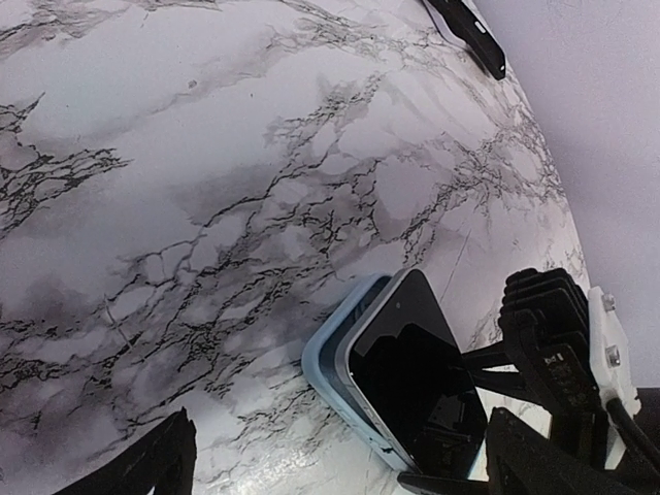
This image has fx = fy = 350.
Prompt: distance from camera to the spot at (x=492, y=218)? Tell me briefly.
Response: Roughly 29.3 centimeters.

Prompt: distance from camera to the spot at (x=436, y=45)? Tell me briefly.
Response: Roughly 31.6 centimeters.

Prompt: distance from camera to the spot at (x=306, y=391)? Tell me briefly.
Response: Roughly 15.8 centimeters.

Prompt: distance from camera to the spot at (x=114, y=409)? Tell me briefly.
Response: Roughly 10.8 centimeters.

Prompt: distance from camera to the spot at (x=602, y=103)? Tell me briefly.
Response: Roughly 42.4 centimeters.

